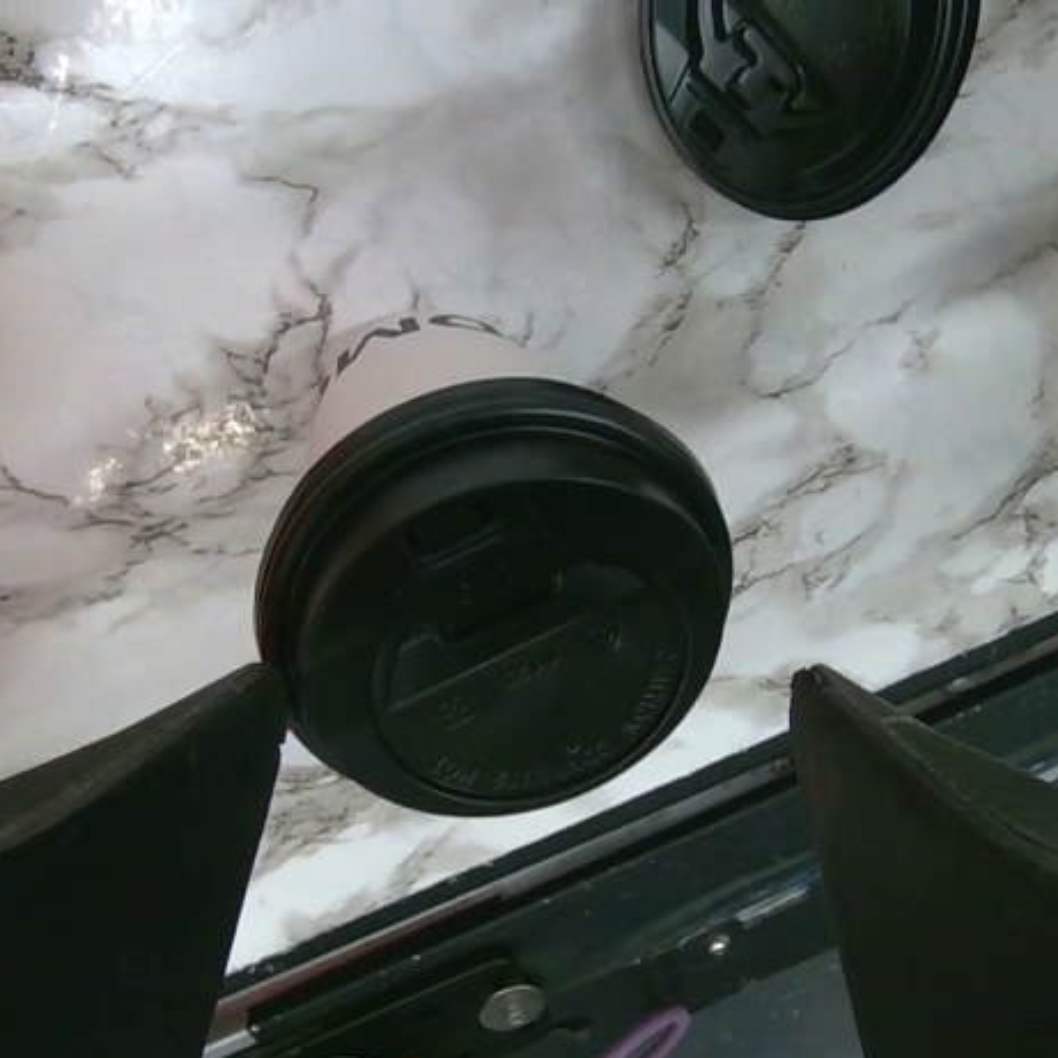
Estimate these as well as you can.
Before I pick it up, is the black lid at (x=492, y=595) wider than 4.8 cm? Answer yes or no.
Yes.

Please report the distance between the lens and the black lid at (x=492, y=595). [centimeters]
Roughly 15.0 cm.

